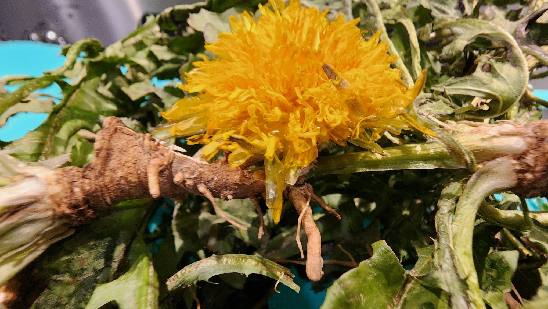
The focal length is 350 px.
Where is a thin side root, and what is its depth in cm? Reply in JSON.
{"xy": [299, 227], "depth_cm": 6.3}
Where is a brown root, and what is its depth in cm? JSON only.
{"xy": [141, 176], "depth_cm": 6.7}
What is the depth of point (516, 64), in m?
0.07
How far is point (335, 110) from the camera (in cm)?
5.8
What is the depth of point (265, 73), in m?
0.06
